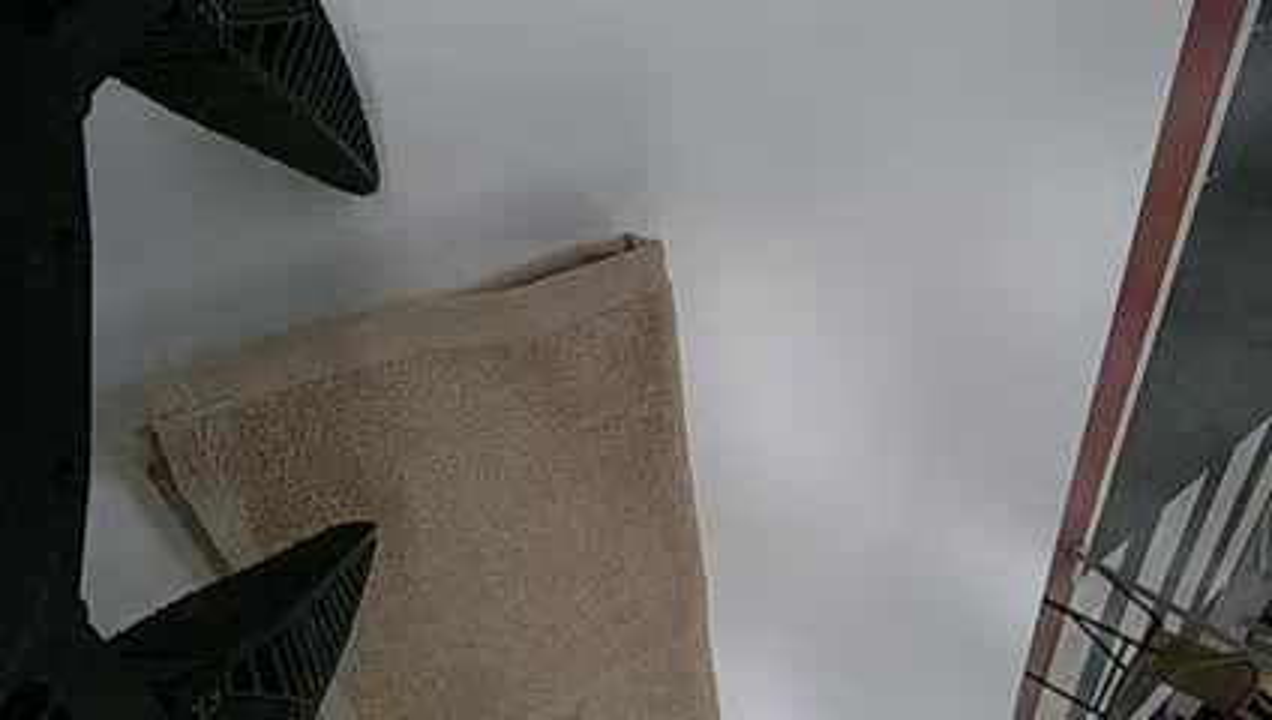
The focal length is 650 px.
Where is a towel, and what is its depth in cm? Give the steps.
Location: (460, 415)
Opposite edges: (186, 530), (690, 474)
Size in pixels = sqrt((690 - 186)^2 + (530 - 474)^2) = 507 px
Physical size ≈ 17.5 cm
Depth = focal length * physical size / size in pixels = 650 * 17.5 / 507 = 22.4 cm
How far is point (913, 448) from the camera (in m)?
0.392
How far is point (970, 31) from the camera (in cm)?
28.6
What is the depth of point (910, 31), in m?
0.267
